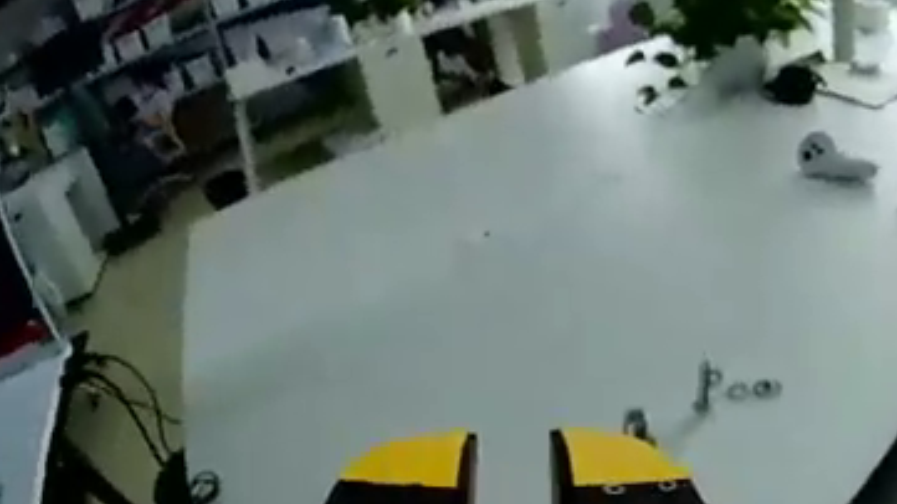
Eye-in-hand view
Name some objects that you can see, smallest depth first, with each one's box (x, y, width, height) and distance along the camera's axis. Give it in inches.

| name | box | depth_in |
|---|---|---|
| white VR controller | [798, 132, 79, 52] | 27.0 |
| black round object | [763, 65, 59, 39] | 38.0 |

